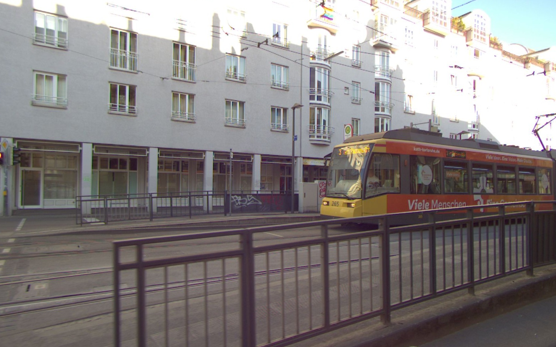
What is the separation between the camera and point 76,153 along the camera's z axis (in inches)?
757

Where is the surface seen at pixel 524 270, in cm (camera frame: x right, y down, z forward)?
(321, 122, 470)

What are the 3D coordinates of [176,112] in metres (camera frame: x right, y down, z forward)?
(-5.82, -3.38, 19.71)

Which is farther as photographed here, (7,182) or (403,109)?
(403,109)

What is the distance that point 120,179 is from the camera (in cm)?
2073

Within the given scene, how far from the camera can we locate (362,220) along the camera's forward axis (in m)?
11.1

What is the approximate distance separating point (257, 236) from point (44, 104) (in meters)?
12.6

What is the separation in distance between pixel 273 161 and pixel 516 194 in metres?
15.3

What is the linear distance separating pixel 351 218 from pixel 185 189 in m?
14.5

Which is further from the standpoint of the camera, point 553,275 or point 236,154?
point 236,154

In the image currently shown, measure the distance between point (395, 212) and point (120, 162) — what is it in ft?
53.5

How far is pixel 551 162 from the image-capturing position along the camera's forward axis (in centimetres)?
1795

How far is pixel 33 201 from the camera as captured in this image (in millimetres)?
18176

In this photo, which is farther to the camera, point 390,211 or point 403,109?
point 403,109

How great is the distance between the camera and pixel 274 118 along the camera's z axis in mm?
23694

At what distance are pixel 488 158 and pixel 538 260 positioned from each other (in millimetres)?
11090

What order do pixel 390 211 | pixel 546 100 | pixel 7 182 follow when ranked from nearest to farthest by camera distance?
pixel 390 211 < pixel 7 182 < pixel 546 100

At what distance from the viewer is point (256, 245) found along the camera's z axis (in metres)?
9.40

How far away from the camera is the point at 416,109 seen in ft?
104

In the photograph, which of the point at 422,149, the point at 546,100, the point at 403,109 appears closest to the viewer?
the point at 422,149

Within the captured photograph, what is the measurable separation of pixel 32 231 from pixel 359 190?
12483 millimetres

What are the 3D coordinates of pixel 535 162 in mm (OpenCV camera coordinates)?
(11908, -496, 16860)

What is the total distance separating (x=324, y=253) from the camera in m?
8.13
